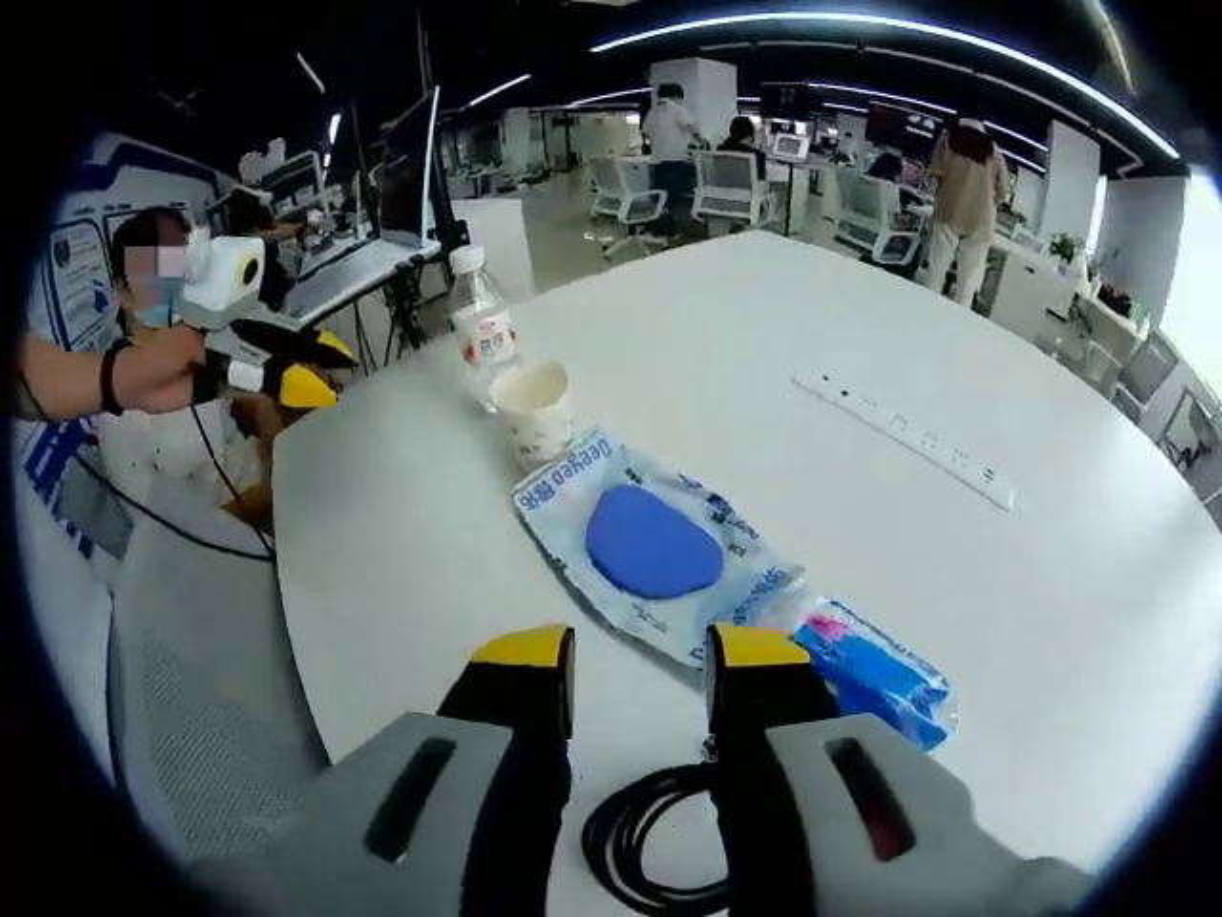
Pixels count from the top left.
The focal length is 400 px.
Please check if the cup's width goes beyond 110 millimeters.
No.

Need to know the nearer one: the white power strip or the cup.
The cup.

